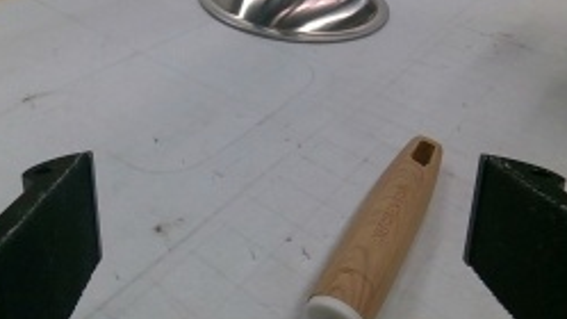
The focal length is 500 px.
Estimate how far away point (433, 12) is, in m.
0.39
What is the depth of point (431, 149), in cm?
23.4
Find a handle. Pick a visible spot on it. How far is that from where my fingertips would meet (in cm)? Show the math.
Where the fingertips would meet: at (277, 190), depth ≈ 11.4 cm
Handle: at (354, 288), depth ≈ 16.0 cm
Forward = object depth − fingertip depth = 16.0 − 11.4 = 4.6 cm
Right of the fingertips ≈ 2.9 cm
Down from the fingertips ≈ 3.5 cm
Distance = √(forward² + right² + down²) = √(4.6² + 2.9² + 3.5²) = 6.5 cm
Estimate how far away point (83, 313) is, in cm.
16.9
